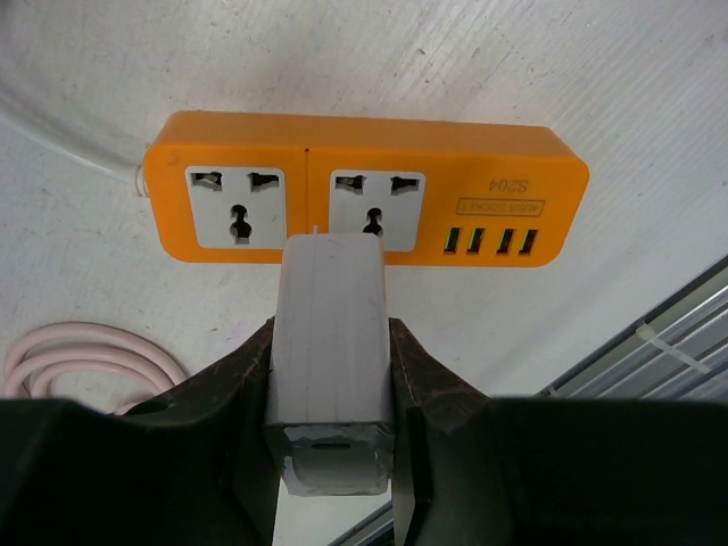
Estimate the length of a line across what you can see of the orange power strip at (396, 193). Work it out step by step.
True size ≈ 15.7 cm
Opposite edges: (147, 184), (579, 201)
Apparent size = √((579 − 147)² + (201 − 184)²) = 432 px
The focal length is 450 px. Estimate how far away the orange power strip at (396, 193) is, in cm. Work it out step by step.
Depth = focal length × true size ÷ apparent size = 450 × 15.7 ÷ 432 = 16.4 cm
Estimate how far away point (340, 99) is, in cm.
17.0
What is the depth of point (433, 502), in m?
0.063
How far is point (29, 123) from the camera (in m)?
0.168
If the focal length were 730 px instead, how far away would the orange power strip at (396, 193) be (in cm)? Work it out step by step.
Depth = focal length × true size ÷ apparent size = 730 × 15.7 ÷ 432 = 26.5 cm
